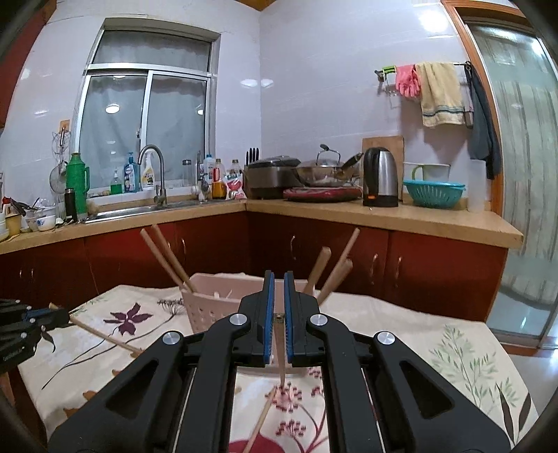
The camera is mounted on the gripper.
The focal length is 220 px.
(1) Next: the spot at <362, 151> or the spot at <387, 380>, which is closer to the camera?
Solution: spot at <387, 380>
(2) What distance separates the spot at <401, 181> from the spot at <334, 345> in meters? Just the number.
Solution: 1.075
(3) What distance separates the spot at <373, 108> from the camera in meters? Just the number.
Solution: 1.021
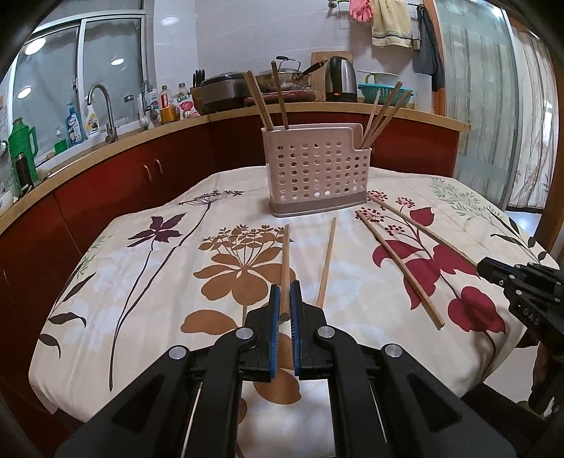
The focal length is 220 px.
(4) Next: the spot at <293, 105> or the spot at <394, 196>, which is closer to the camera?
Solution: spot at <394, 196>
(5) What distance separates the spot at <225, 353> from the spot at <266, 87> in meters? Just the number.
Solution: 1.140
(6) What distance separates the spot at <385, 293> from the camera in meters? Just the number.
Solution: 0.215
